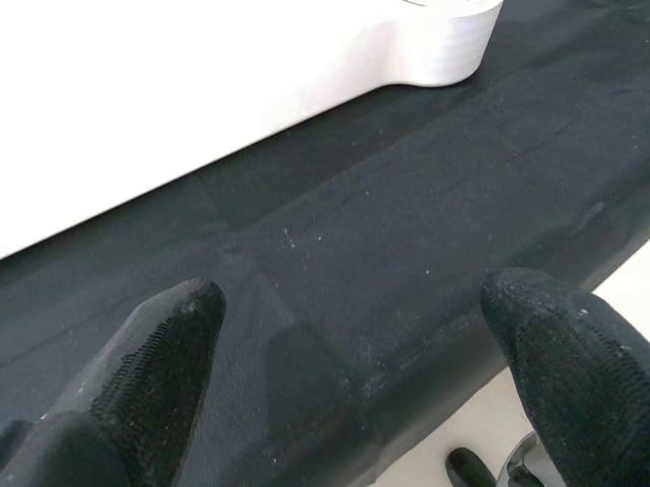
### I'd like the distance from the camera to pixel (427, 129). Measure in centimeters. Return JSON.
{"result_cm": 21.7}

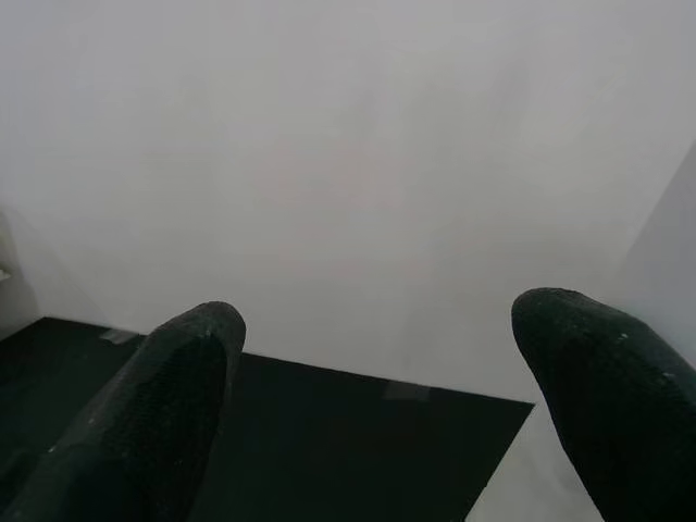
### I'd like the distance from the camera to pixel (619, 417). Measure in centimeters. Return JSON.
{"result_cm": 6.8}

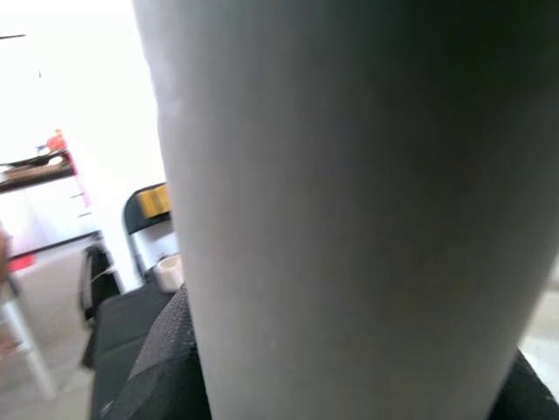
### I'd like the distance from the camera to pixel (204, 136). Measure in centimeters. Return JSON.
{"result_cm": 6.6}

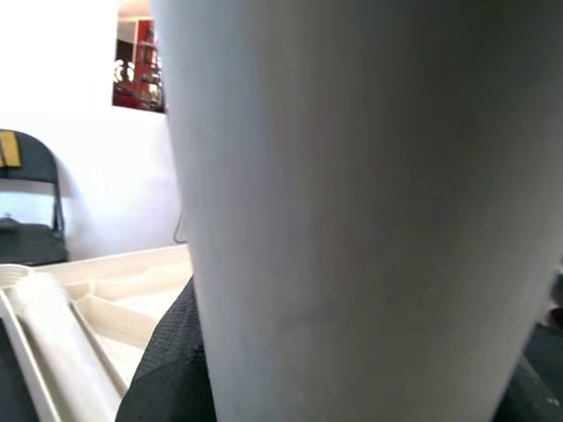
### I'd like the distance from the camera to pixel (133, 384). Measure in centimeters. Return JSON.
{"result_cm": 6.1}

